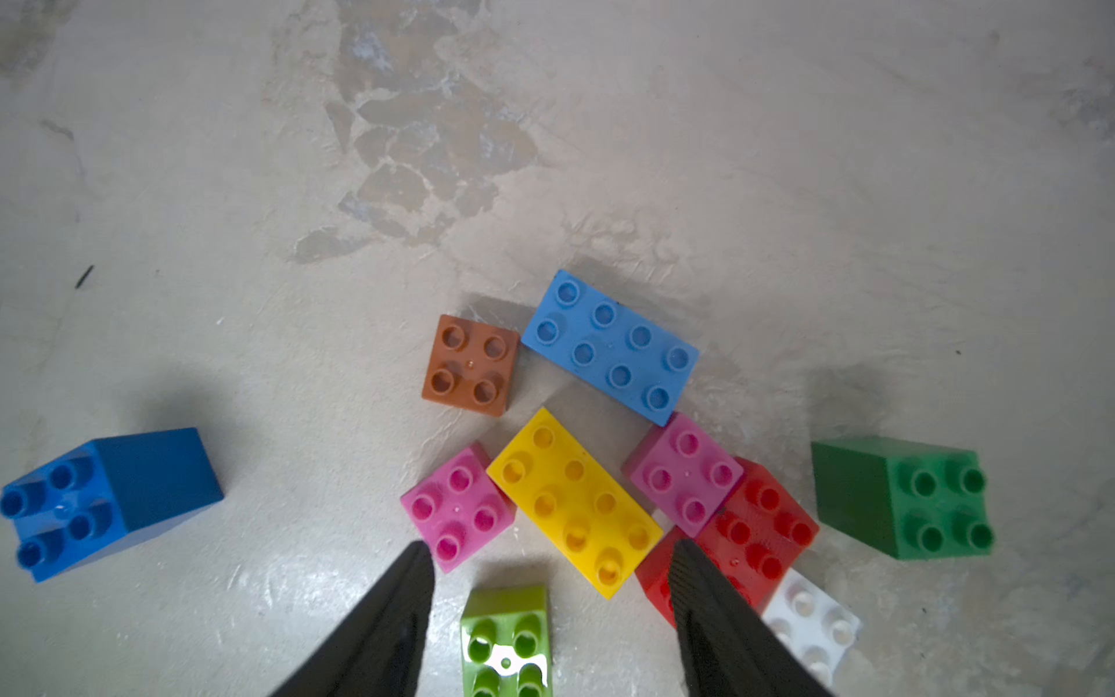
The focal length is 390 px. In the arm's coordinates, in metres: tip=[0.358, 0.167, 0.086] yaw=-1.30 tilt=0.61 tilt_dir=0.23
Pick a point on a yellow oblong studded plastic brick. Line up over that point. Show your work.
Yellow oblong studded plastic brick: pixel (573, 505)
Spot straight below the gripper: (550, 511)
Error right in the picture ≈ 0.009 m
Error up in the picture ≈ 0.003 m
Picture right, in the arm's axes = (cos(yaw), sin(yaw)) = (cos(-1.30), sin(-1.30)) = (0.267, -0.964)
Picture up, in the arm's axes = (-sin(yaw), cos(yaw)) = (0.964, 0.267)
Move = error right · picture right + error up · picture up = 0.009 · (0.267, -0.964) + 0.003 · (0.964, 0.267) = (0.005, -0.008) m
New position = tip + move = (0.358, 0.167) + (0.005, -0.008) = (0.363, 0.159) m
Distance to move = √(0.005² + (-0.008)²) = 0.009 m
Lined up before the move (within 0.02 m)? 0.009 < 0.02, so yes
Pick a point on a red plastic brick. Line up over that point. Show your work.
Red plastic brick: pixel (760, 530)
Spot straight below the gripper: (550, 511)
Error right in the picture ≈ 0.080 m
Error up in the picture ≈ -0.007 m
Picture right, in the arm's axes = (cos(yaw), sin(yaw)) = (cos(-1.30), sin(-1.30)) = (0.267, -0.964)
Picture up, in the arm's axes = (-sin(yaw), cos(yaw)) = (0.964, 0.267)
Move = error right · picture right + error up · picture up = 0.080 · (0.267, -0.964) + (-0.007) · (0.964, 0.267) = (0.015, -0.079) m
New position = tip + move = (0.358, 0.167) + (0.015, -0.079) = (0.373, 0.088) m
Distance to move = √(0.015² + (-0.079)²) = 0.080 m
Lined up before the move (within 0.02 m)? 0.080 ≥ 0.02, so no
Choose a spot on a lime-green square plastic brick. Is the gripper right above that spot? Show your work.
Lime-green square plastic brick: pixel (506, 639)
Spot straight below the gripper: (550, 511)
Error right in the picture ≈ -0.016 m
Error up in the picture ≈ -0.042 m
Picture right, in the arm's axes = (cos(yaw), sin(yaw)) = (cos(-1.30), sin(-1.30)) = (0.267, -0.964)
Picture up, in the arm's axes = (-sin(yaw), cos(yaw)) = (0.964, 0.267)
Move = error right · picture right + error up · picture up = -0.016 · (0.267, -0.964) + (-0.042) · (0.964, 0.267) = (-0.045, 0.004) m
New position = tip + move = (0.358, 0.167) + (-0.045, 0.004) = (0.313, 0.171) m
Distance to move = √((-0.045)² + 0.004²) = 0.045 m
Lined up (within 0.02 m)? 0.045 ≥ 0.02, so no
